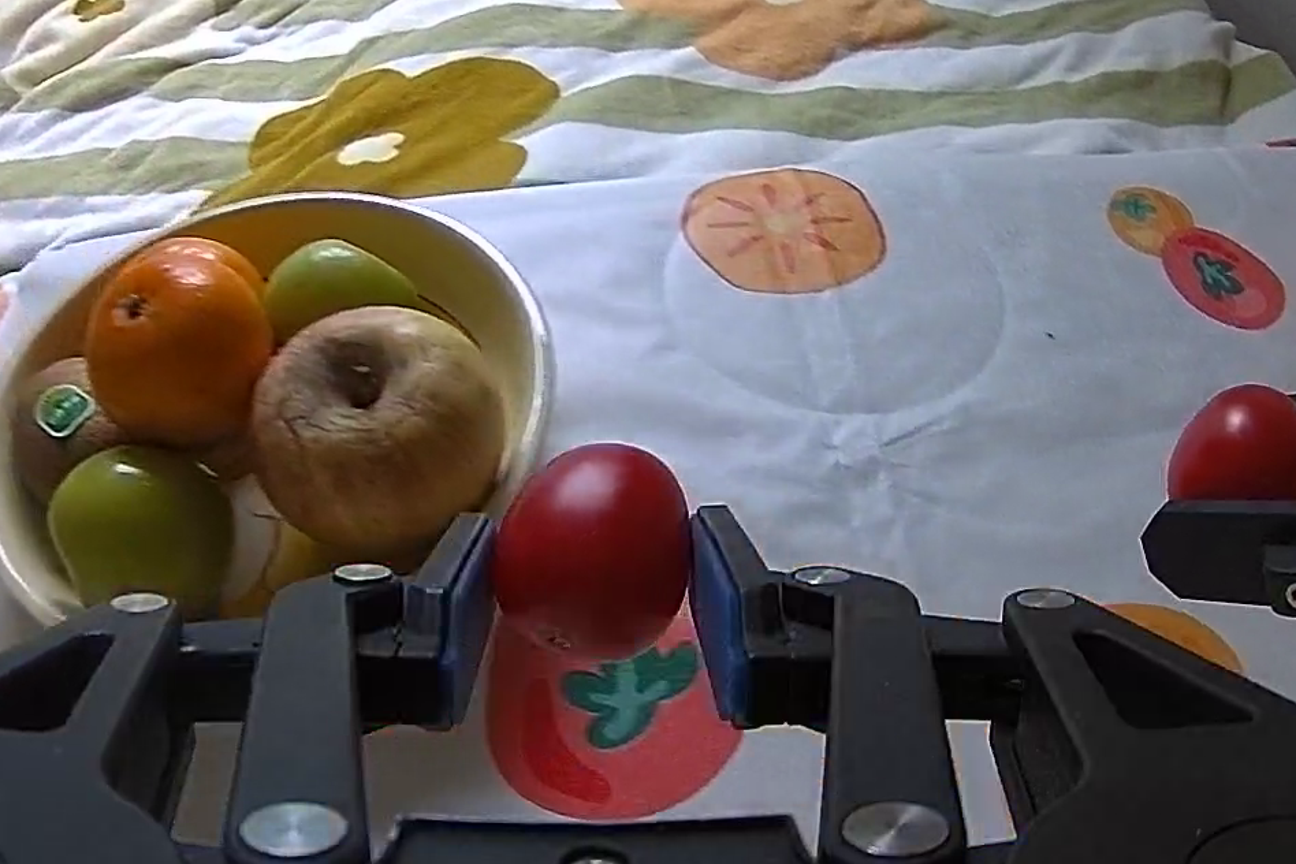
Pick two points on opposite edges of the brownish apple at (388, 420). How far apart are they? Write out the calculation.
Actual size ≈ 7.3 cm
Opposite edges: (281, 518), (474, 342)
Apparent size = √((474 - 281)² + (518 - 342)²) = 261 px
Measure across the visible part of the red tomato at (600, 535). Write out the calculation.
Actual size ≈ 3.1 cm
Opposite edges: (565, 633), (633, 447)
Apparent size = √((633 - 565)² + (633 - 447)²) = 198 px
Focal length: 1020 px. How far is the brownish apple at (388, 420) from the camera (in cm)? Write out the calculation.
Distance = focal length × actual size / apparent size = 1020 × 7.3 / 261 = 28.5 cm
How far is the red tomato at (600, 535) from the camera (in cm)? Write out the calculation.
Distance = focal length × actual size / apparent size = 1020 × 3.1 / 198 = 16.0 cm
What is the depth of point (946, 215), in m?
0.415
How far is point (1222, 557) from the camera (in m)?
0.145
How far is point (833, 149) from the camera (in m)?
0.759
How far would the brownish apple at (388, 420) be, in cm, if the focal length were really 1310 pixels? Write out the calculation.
Distance = focal length × actual size / apparent size = 1310 × 7.3 / 261 = 36.6 cm
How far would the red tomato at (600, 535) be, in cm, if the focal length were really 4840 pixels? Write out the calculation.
Distance = focal length × actual size / apparent size = 4840 × 3.1 / 198 = 75.8 cm
